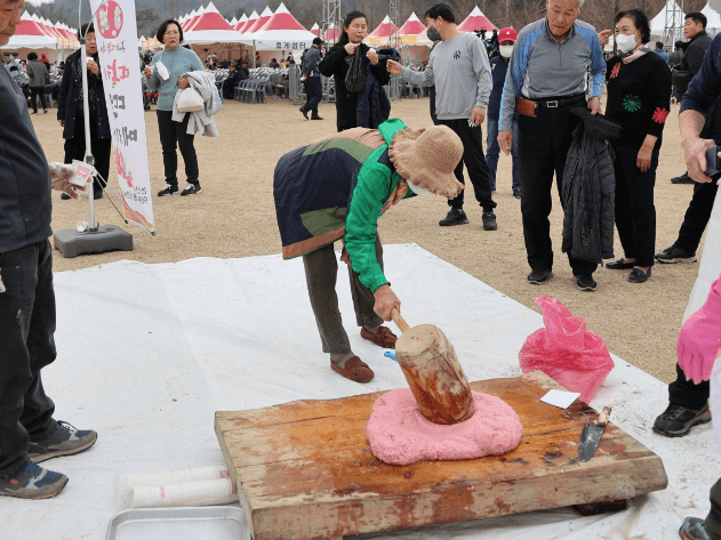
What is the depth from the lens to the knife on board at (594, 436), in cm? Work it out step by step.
Opposite edges: (604, 407), (583, 461)
True span parallel to the image plane ≈ 18.3 cm
Span in pixels = √((604 - 583)² + (461 - 407)²) = 58 px
Focal length ≈ 760 px
Distance = focal length · true span / span in pixels = 760 · 18.3 / 58 = 239.8 cm
